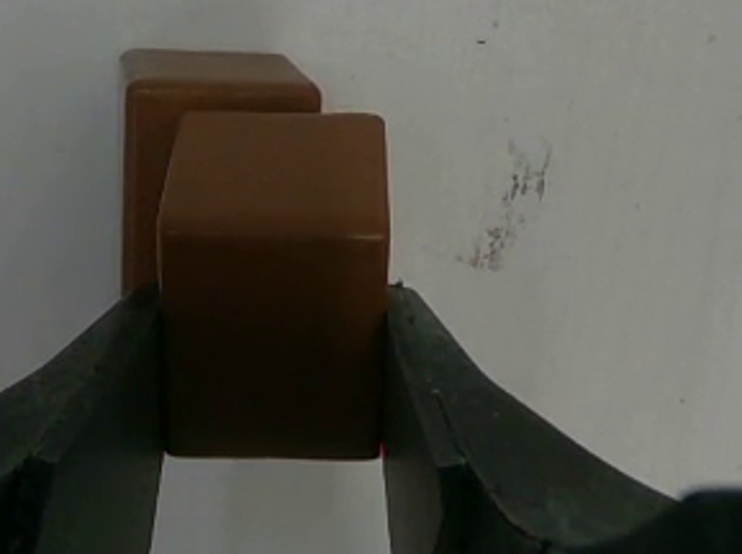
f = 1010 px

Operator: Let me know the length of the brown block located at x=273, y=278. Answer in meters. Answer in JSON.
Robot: {"value_m": 0.048}
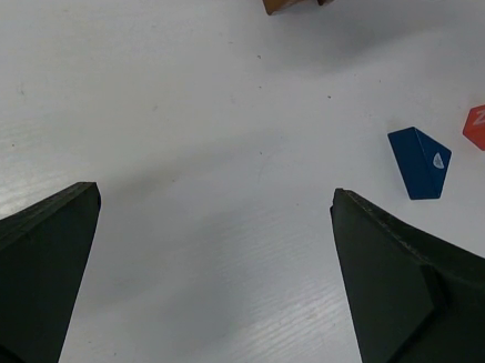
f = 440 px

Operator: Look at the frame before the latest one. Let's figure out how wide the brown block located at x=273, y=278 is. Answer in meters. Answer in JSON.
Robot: {"value_m": 0.029}
